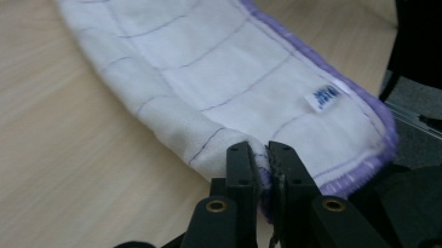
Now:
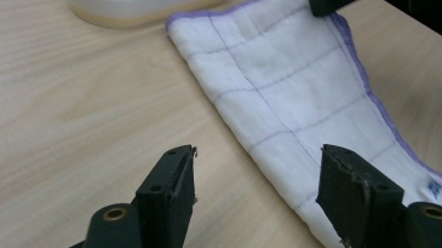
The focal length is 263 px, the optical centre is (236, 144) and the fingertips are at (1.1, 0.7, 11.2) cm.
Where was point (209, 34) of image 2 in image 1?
out of view
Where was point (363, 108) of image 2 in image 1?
[251, 31]
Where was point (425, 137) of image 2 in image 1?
[332, 39]
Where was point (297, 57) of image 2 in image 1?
[174, 4]
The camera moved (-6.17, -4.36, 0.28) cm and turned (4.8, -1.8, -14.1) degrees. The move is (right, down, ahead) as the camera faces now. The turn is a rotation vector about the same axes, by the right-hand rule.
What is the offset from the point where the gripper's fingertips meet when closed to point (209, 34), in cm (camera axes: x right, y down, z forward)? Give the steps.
Same point in image 1: out of view, so can't triangulate
Depth ≈ 21.5 cm
Right of the camera = (x - centre x) × depth / focal length = (209 - 236) × 21.5 / 263 = -2.2 cm
Down from the camera = (y - centre y) × depth / focal length = (34 - 144) × 21.5 / 263 = -9.0 cm
From the fingertips = (right, down, depth) - fingertips = (-2.2, -9.0, 21.5) - (1.1, 0.7, 11.2) = (-3.3, -9.7, 10.3) cm
Is that point where the fingertips would close? no
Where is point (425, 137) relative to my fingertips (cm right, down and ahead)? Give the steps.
Same point in image 1: (332, 39)
Lens distortion: small
With the camera's turn undone = (332, 39) rotated by (-4.8, 1.8, 14.1) degrees = (359, 89)
Shift in x = 359 - 425 = -66 px
Pixels from centre = 359 - 236 = 123 px
Depth = (focal length × move right - pixels from centre × move ahead) / shift = (263 × (-6.17) - 123 × 0.28) / (-66) = (-1622.71 - 34.44) / (-66) = -1657.15 / (-66) = 25.1 cm
Right of the camera ≈ 18.3 cm
Down from the camera ≈ -0.7 cm
From the fingertips = (right, down, depth) - fingertips = (18.3, -0.7, 25.1) - (1.1, 0.7, 11.2) = (17.2, -1.4, 13.9) cm
Is that point where the fingertips would close? no
